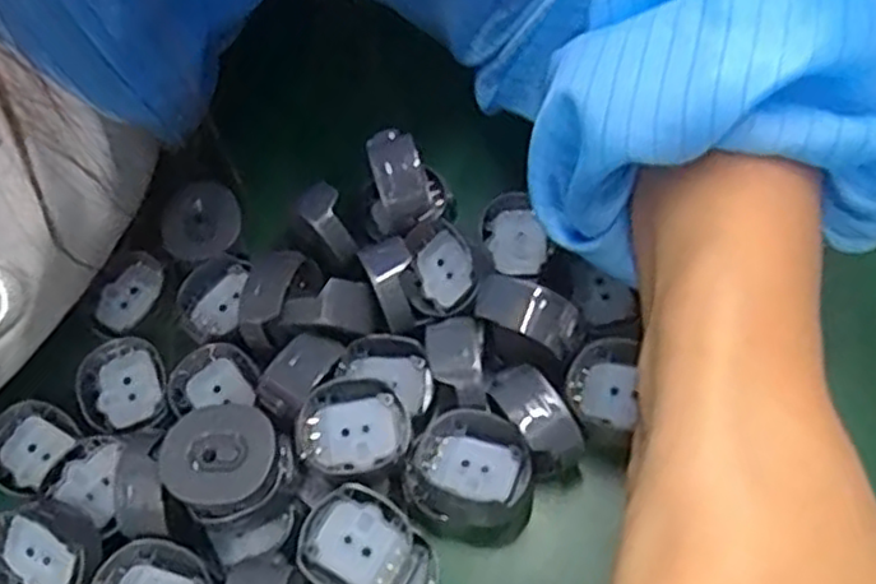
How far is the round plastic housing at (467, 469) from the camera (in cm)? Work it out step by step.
Opposite edges: (471, 408), (472, 546)
True size ≈ 3.5 cm
Size in pixels = √((472 - 471)² + (546 - 408)²) = 138 px
Focal length ≈ 830 px
Distance = focal length · true size / size in pixels = 830 · 3.5 / 138 = 21.1 cm
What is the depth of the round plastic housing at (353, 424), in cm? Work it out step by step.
Opposite edges: (294, 432), (412, 432)
True size ≈ 3.1 cm
Size in pixels = 412 - 294 = 118 px
Distance = focal length · true size / size in pixels = 830 · 3.1 / 118 = 21.8 cm
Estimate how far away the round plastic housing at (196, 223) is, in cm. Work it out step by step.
Opposite edges: (199, 181), (199, 264)
True size ≈ 2.6 cm
Size in pixels = 264 - 181 = 83 px
Distance = focal length · true size / size in pixels = 830 · 2.6 / 83 = 26.0 cm
